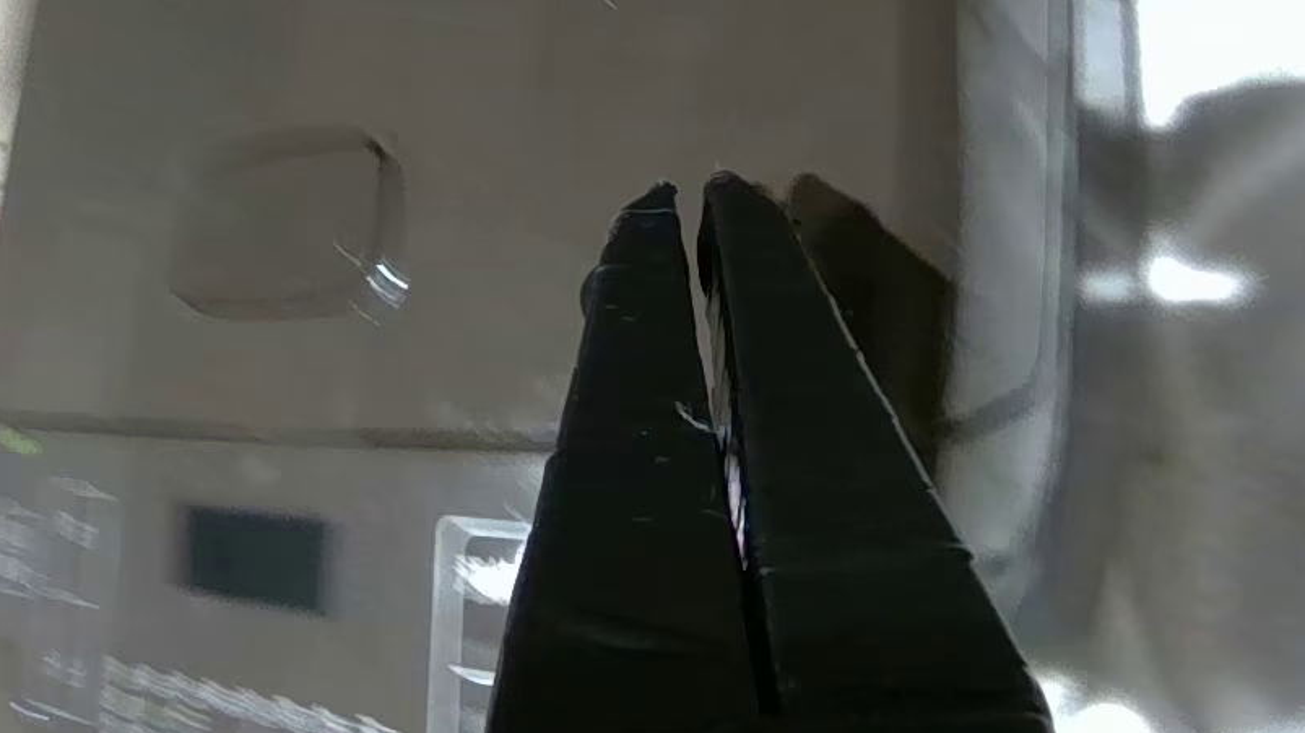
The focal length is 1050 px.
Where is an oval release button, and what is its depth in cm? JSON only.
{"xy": [288, 223], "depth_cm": 19.0}
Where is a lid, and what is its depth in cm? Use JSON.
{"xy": [556, 0], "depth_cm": 17.2}
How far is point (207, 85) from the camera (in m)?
0.210
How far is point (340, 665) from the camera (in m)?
0.169
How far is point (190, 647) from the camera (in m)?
0.189
